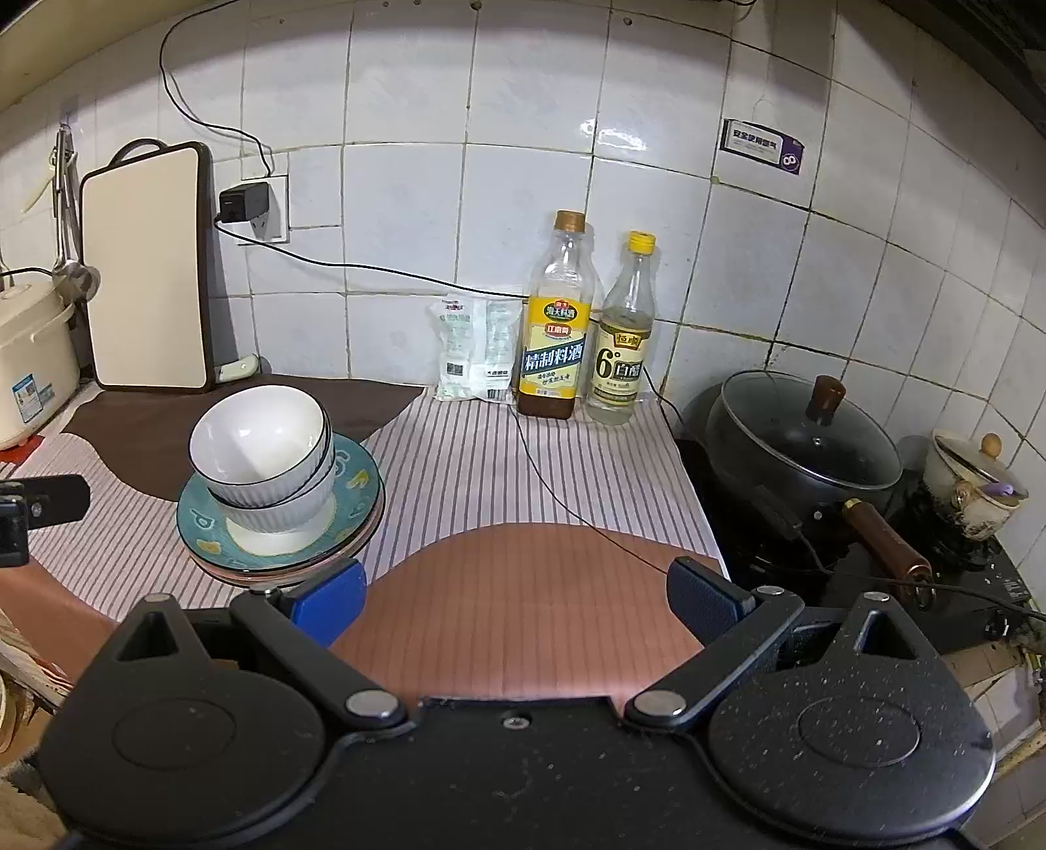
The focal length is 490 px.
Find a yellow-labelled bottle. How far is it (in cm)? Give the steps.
Pixel: (626, 323)
Endpoints: (599, 323), (651, 333)
Size in pixels = √((651 - 599)² + (333 - 323)²) = 53 px
Real size ≈ 6.6 cm
Depth = focal length · real size / size in pixels = 490 · 6.6 / 53 = 61.0 cm
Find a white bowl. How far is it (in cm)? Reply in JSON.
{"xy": [259, 444], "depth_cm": 39.1}
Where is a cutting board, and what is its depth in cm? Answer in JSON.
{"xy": [147, 208], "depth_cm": 48.0}
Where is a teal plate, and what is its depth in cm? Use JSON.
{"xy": [201, 524], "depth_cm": 38.3}
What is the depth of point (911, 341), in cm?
62.1
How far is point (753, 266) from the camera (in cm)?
58.1
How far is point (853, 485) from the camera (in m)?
0.413
